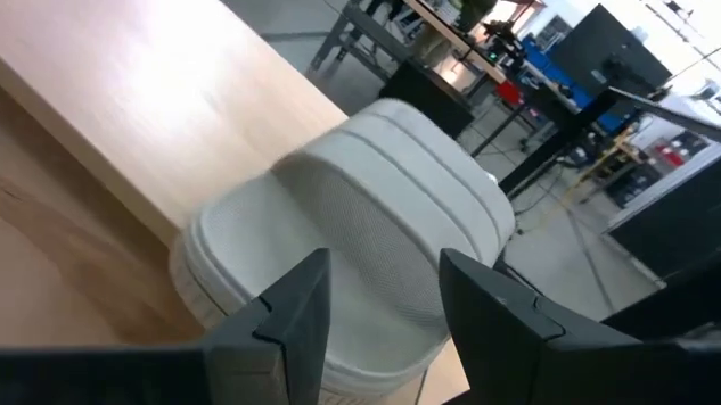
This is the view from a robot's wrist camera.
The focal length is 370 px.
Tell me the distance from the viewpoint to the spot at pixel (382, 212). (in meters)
0.152 m or so.
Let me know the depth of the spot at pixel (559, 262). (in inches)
About 131.8 in from the camera.
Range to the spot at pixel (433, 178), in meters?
Its depth is about 0.176 m.
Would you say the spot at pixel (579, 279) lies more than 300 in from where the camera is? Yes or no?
No.
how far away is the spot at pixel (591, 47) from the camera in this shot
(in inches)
The spot at pixel (591, 47) sits about 100.7 in away.
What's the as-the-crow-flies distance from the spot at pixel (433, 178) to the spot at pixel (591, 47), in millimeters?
Approximately 3053 mm.
